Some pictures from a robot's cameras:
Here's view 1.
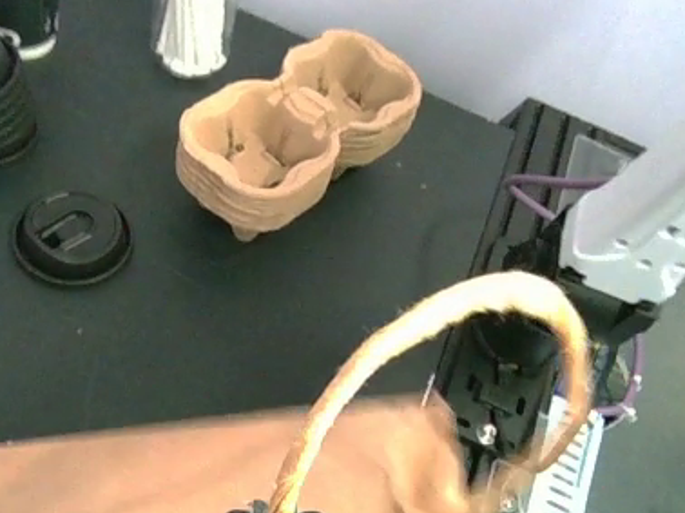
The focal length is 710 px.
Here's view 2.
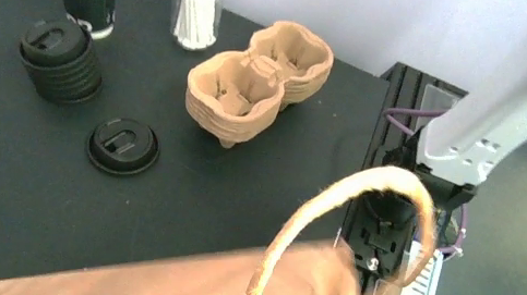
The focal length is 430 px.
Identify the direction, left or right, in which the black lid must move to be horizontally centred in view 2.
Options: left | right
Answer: right
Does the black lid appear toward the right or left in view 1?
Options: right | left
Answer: left
